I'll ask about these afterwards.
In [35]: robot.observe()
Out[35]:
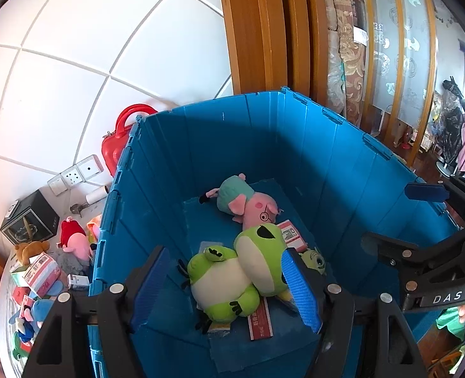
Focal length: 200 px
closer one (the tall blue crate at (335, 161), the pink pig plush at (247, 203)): the tall blue crate
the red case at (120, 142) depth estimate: 520 mm
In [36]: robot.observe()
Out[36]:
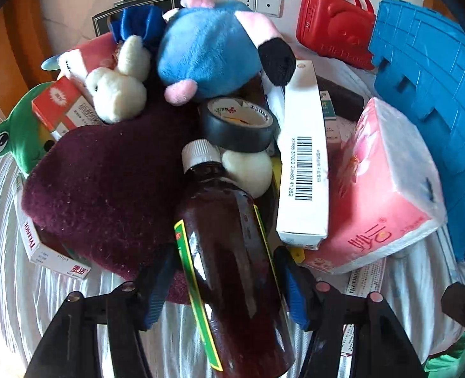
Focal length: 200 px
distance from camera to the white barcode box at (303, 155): 100 mm
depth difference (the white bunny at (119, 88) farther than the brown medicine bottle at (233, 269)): 24 mm
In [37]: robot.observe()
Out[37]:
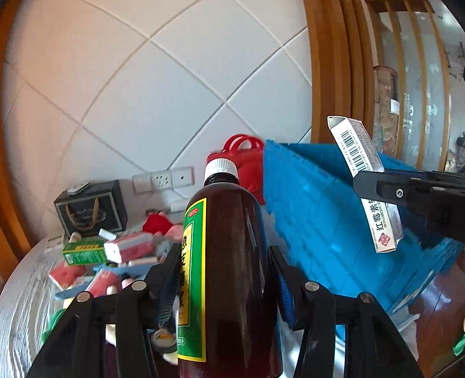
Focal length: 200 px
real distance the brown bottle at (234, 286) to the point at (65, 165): 835 mm
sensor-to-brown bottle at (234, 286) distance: 82 mm
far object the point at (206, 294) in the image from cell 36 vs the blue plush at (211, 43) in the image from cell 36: the blue plush at (211, 43) in the image from cell 36
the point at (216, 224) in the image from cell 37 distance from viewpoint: 103 mm
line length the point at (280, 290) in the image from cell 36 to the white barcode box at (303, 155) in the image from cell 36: 74 mm
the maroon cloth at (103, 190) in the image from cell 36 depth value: 99 mm
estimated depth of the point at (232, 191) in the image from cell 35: 455 mm
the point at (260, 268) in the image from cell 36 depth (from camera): 92 mm
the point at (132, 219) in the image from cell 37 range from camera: 746 mm
